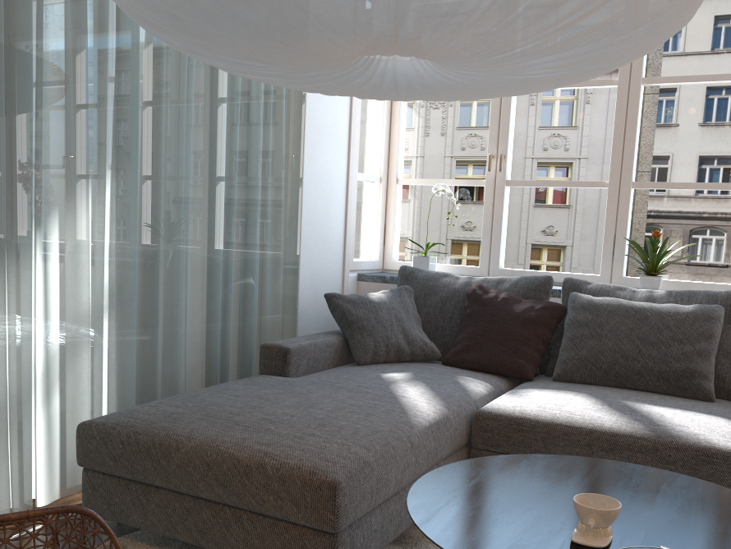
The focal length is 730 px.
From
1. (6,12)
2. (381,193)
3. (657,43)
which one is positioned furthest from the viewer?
(381,193)

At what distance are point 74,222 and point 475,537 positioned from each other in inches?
69.9

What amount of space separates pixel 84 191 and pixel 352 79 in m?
1.06

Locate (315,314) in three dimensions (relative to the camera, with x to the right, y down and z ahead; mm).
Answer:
(-266, 215, 3893)

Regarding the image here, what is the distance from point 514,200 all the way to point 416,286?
2341 inches

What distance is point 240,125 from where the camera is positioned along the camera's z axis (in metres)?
3.24

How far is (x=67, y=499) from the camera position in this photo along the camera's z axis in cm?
250

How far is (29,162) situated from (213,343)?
3.69ft

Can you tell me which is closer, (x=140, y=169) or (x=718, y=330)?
(x=140, y=169)

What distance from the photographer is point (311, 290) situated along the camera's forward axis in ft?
12.6

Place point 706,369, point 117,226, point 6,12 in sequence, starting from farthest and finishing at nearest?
1. point 706,369
2. point 117,226
3. point 6,12

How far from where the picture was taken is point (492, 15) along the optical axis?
147cm

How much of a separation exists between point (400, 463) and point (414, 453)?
110mm

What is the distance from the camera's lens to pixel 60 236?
2434 millimetres

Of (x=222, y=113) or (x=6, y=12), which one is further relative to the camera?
(x=222, y=113)

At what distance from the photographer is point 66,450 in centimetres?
249

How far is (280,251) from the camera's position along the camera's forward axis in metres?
3.56

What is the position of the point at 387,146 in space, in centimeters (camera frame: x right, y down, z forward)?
(13, -77, 449)

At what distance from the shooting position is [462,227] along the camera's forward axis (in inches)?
2514

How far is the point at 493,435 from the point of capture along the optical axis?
8.70 feet

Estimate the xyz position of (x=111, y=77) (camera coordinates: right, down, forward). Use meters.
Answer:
(-0.88, -0.68, 2.59)

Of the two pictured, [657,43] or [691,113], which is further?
[691,113]

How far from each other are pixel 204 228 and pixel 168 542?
1.30 meters
